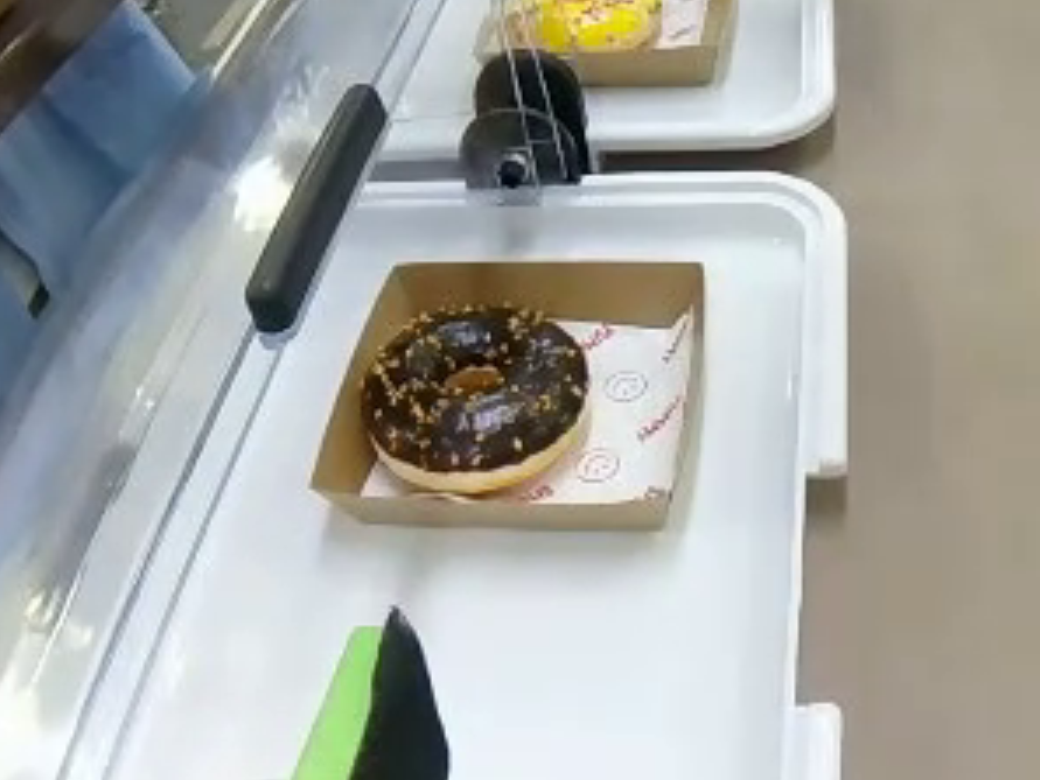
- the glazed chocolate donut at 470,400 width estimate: 90mm.
